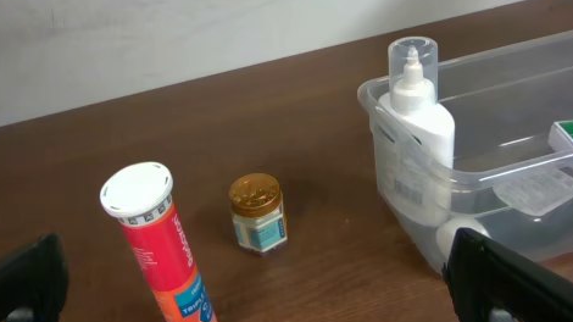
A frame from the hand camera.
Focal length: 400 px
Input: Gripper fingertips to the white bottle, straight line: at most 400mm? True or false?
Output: True.
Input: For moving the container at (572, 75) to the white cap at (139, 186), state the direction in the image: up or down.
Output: down
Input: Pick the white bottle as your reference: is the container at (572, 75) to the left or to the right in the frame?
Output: right
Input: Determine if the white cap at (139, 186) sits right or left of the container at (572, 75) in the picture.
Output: left
